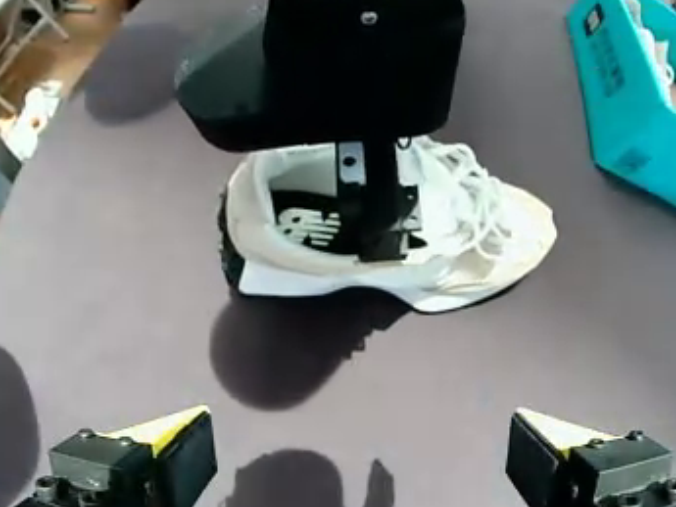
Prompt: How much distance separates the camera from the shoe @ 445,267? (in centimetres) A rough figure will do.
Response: 30

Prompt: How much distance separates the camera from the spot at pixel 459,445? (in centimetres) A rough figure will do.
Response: 31

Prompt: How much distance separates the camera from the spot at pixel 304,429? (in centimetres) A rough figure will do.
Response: 30

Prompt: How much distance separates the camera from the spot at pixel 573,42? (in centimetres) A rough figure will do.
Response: 54

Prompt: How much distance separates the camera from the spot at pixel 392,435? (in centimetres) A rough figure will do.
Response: 31

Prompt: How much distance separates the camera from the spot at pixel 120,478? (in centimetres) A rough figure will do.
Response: 6

